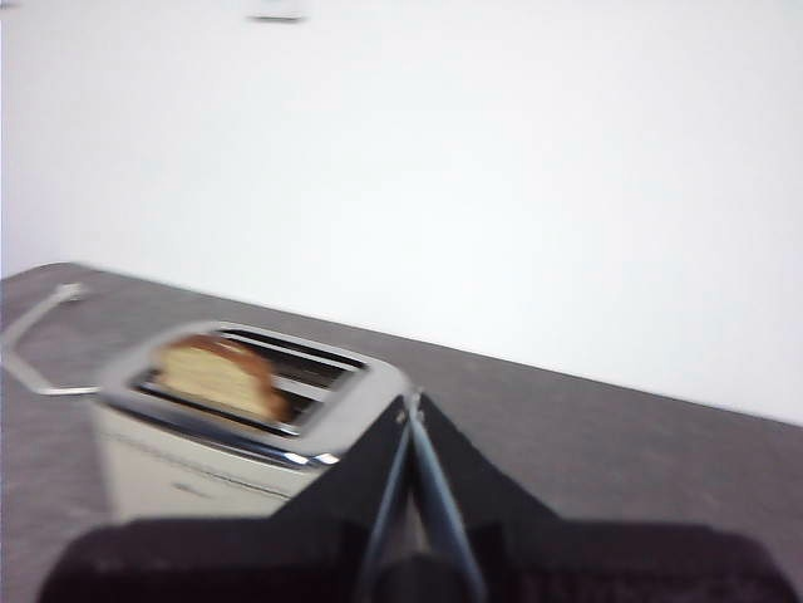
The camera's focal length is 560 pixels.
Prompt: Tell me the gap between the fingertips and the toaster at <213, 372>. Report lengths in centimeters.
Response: 34.0 cm

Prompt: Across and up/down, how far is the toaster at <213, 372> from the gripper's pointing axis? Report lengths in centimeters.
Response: left 14.9 cm, then down 13.4 cm

